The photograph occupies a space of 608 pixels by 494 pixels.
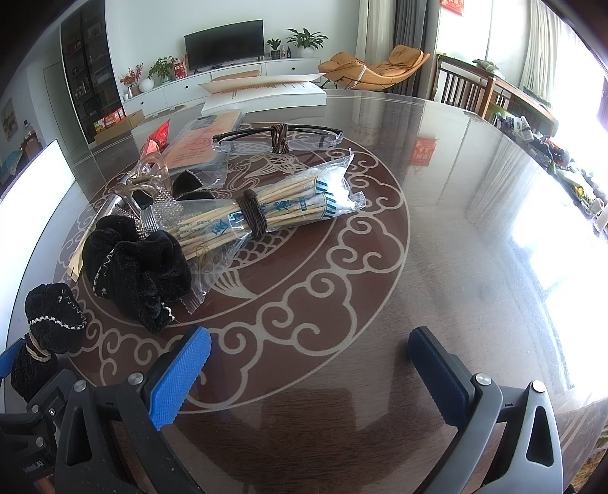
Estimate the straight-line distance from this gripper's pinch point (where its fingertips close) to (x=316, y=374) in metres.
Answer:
0.032

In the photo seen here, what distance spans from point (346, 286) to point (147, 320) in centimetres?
11.5

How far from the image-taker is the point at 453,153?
25.2 cm

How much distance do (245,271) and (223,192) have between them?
8.8 cm

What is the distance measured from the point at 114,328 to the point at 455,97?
248.0 cm

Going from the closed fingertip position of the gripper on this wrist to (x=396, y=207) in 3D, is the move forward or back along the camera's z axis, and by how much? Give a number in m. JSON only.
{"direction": "forward", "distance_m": 0.048}

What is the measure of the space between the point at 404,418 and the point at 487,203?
8.78 inches

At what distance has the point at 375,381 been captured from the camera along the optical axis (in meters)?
0.101

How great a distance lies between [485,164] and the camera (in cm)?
24.7

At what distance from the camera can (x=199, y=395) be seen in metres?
0.096

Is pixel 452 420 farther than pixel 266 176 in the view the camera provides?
No

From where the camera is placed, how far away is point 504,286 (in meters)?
0.131

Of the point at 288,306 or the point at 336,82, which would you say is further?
the point at 336,82

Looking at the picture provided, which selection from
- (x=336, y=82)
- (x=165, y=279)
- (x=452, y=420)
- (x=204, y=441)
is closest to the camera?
(x=452, y=420)

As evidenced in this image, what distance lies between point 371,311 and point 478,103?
2.438 meters

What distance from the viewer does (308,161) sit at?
8.47 inches

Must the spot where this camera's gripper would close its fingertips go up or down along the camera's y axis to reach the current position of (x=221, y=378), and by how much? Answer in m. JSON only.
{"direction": "down", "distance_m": 0.024}

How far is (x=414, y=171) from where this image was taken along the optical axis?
212 millimetres

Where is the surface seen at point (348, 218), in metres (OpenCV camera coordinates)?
(0.030, -0.030, 0.167)

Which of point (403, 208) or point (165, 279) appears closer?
point (165, 279)

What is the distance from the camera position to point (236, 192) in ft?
0.614

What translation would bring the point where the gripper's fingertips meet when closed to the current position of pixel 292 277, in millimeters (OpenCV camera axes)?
(-10, -26, 9)

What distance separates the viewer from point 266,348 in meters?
0.113

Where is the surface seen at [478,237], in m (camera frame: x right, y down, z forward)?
(0.146, -0.018, 0.159)

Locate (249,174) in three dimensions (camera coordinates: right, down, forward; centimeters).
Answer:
(-5.4, -7.9, 20.3)

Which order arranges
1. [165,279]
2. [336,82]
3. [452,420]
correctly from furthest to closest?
[336,82], [165,279], [452,420]

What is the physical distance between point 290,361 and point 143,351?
0.089 metres
